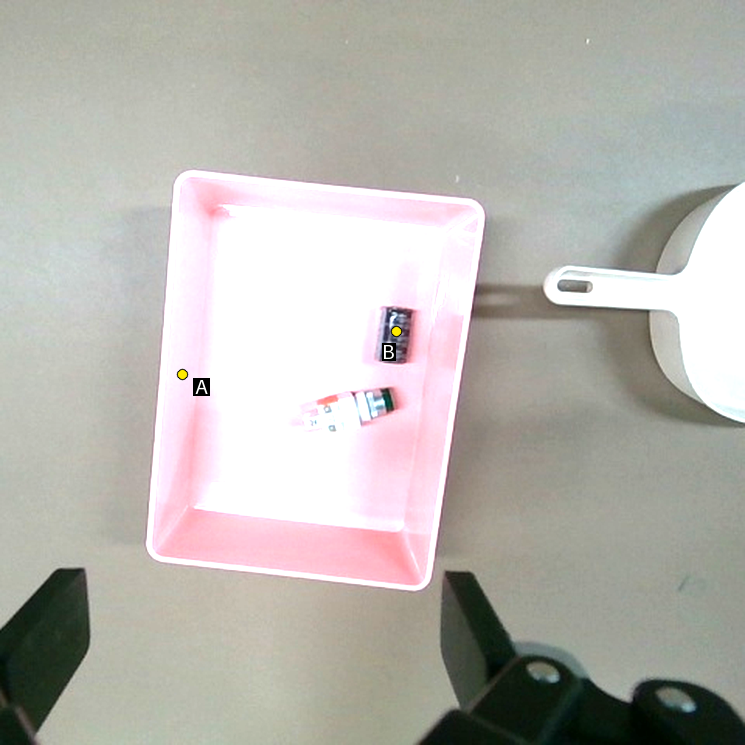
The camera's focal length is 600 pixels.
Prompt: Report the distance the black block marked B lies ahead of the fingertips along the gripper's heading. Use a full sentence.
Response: Along where the gripper points, the separation between its tips and the black block marked B is 396 mm.

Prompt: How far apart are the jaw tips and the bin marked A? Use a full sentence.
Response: The bin marked A lies roughly 391 mm from the fingertips.

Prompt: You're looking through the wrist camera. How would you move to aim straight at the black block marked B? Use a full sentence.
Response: Centering the claw on the black block marked B means moving it 95 mm to the right and 72 mm up.

